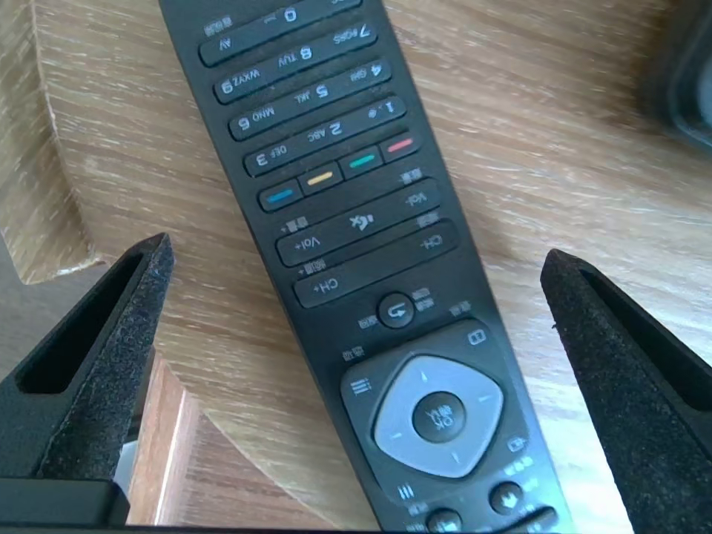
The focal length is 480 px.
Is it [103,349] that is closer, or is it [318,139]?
[103,349]

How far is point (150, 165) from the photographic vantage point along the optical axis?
13.4 centimetres

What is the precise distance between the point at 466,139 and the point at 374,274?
0.048 m

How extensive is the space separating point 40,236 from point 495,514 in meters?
0.139

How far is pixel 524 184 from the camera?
13.6 centimetres

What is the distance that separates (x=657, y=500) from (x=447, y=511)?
5.3 centimetres

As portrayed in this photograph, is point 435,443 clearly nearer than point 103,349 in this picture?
No

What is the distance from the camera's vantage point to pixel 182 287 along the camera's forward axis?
0.138 metres

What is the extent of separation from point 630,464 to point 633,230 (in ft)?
0.250

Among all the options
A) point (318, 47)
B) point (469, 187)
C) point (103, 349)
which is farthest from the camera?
point (469, 187)

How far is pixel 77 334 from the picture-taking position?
0.092 metres

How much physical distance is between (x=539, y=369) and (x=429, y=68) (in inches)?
3.51

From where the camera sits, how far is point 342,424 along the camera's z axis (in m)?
0.119

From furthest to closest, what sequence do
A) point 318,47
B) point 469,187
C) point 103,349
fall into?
1. point 469,187
2. point 318,47
3. point 103,349

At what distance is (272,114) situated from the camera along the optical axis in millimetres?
111

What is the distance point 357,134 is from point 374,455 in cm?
7.7

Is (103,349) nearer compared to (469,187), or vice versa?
(103,349)

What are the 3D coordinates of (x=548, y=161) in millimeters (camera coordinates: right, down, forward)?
(52, -29, 136)

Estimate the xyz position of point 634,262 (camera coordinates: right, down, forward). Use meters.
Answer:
(0.079, -0.001, 0.144)

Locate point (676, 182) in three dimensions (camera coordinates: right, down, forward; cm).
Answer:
(9.0, -2.4, 14.3)

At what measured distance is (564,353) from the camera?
0.144 m

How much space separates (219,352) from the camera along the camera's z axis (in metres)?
0.141

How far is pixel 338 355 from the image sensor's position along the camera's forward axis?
0.378ft
